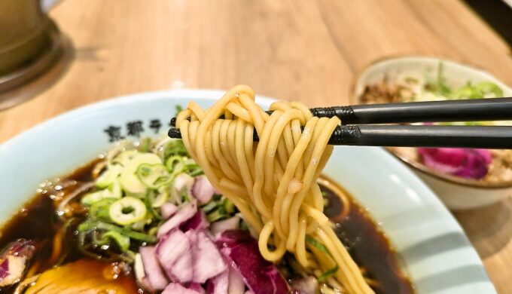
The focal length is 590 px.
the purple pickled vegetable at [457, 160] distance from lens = 14.1 inches
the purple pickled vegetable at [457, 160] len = 1.7 inches
